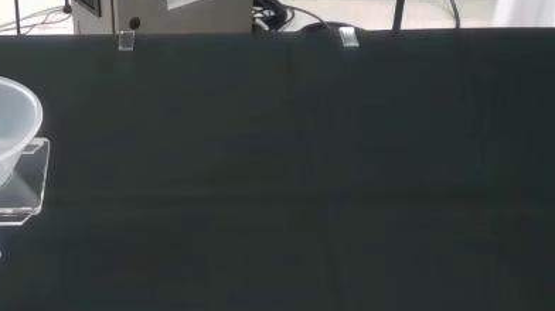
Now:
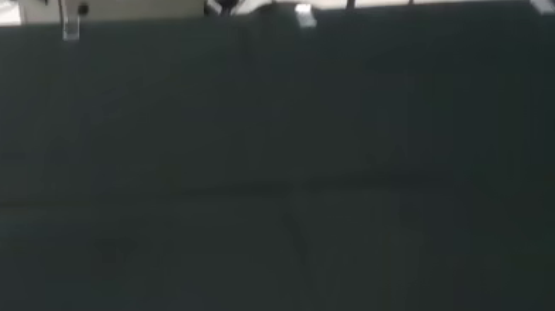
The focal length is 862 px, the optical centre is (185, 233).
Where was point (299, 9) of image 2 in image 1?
[343, 30]
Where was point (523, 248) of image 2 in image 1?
[545, 264]
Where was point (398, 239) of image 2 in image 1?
[426, 250]
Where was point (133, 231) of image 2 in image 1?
[177, 230]
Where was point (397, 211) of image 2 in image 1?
[426, 224]
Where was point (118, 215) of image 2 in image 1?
[163, 215]
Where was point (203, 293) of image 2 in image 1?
[239, 290]
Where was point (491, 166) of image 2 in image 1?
[520, 186]
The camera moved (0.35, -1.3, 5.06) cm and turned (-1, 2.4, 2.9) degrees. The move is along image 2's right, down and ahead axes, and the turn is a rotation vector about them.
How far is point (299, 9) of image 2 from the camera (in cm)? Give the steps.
Match in image 1: (343, 30)
Lens distortion: small
Without the rotation = (343, 30) rotated by (1, -2.4, -2.9) degrees = (296, 9)
Parallax in x = 296 - 299 = -3 px, too small to triangulate
Estimated depth ≈ 102.6 cm
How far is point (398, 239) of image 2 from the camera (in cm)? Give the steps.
Match in image 1: (426, 250)
Lens distortion: small
Without the rotation = (426, 250) rotated by (1, -2.4, -2.9) degrees = (388, 224)
Parallax in y = 224 - 239 = -15 px
Pixels from centre = 224 - 233 = -9 px
Depth = (focal length × move down - pixels from centre × move ahead) / parallax = (862 × (-1.3) - (-9) × 5.06) / (-15) = (-1120.6 - (-45.54)) / (-15) = -1075.06 / (-15) = 71.7 cm
